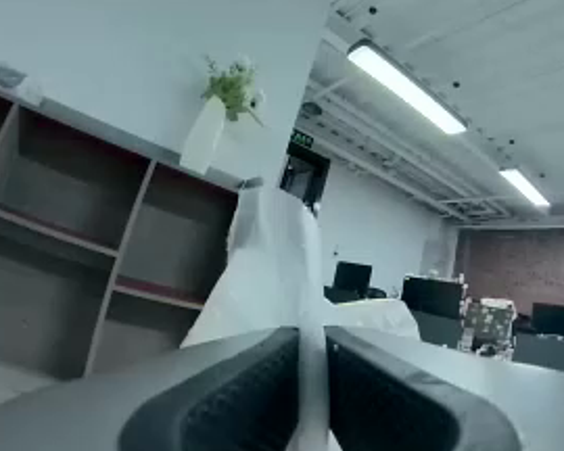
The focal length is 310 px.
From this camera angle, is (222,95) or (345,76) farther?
(345,76)

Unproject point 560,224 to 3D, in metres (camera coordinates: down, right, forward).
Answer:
(0.119, 4.107, 3.705)

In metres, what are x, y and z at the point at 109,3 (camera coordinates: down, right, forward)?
(-0.574, -0.476, 0.663)

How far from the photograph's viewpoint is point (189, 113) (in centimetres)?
78.6

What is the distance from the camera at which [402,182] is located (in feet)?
13.956

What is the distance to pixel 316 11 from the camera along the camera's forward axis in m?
0.977

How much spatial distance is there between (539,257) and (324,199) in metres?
3.448

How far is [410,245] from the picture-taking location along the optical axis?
4775 mm

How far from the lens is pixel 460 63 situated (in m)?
1.997

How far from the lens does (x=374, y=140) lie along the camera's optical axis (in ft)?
11.858

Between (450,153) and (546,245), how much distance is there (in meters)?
2.382

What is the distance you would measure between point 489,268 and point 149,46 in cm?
552.5

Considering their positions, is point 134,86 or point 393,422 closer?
point 393,422

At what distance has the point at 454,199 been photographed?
439.9 cm

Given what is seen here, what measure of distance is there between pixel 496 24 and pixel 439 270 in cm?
437.6

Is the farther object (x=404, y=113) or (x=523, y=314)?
(x=523, y=314)

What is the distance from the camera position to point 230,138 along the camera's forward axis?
844 mm
